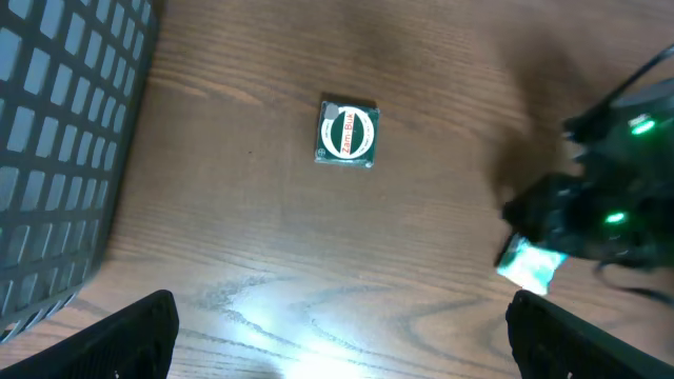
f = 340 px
The small green Zam-Buk box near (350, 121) is positioned to the gripper's right.
Distance from the claw tips to the teal packet near (530, 263) is estimated at 0.339 m.
